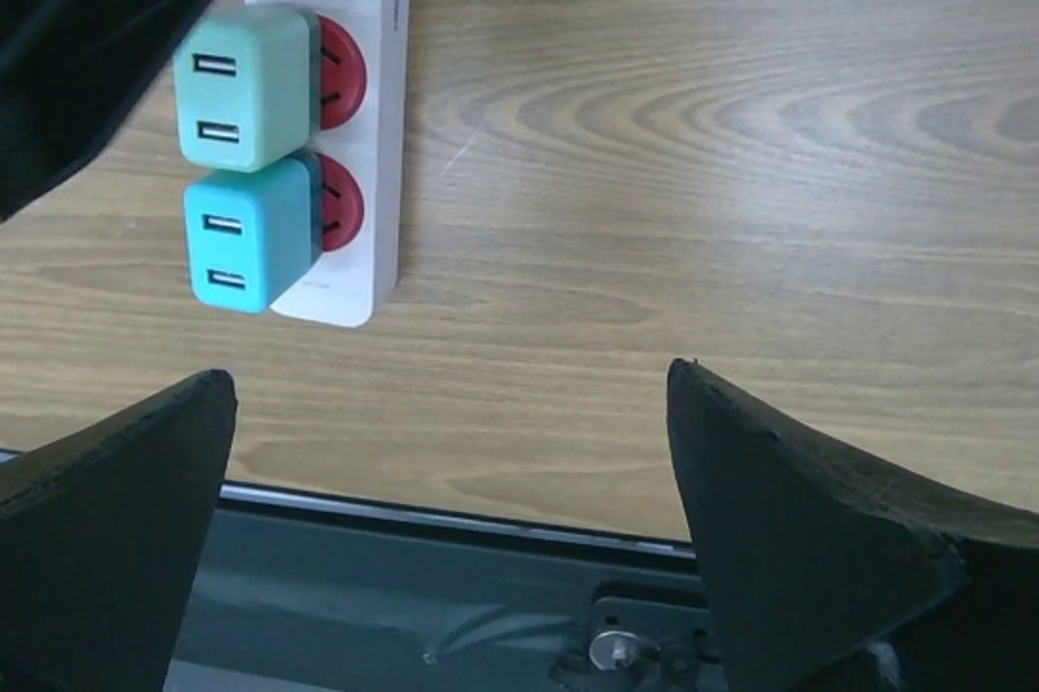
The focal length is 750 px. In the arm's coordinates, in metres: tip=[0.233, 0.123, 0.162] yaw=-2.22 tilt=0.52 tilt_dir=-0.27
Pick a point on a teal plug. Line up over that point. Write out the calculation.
Teal plug: at (249, 65)
Spot straight below the gripper: (538, 197)
Error right in the picture ≈ -0.067 m
Error up in the picture ≈ 0.055 m
Picture right, in the arm's axes = (cos(yaw), sin(yaw)) = (cos(-2.22), sin(-2.22)) = (-0.605, -0.797)
Picture up, in the arm's axes = (-sin(yaw), cos(yaw)) = (0.797, -0.605)
Move = error right * picture right + error up * picture up = -0.067 * (-0.605, -0.797) + 0.055 * (0.797, -0.605) = (0.084, 0.020) m
New position = tip + move = (0.233, 0.123) + (0.084, 0.020) = (0.317, 0.143) m
Distance to move = sqrt(0.084^2 + 0.020^2) = 0.086 m
Lined up before the move (within 0.02 m)? 0.086 >= 0.02, so no
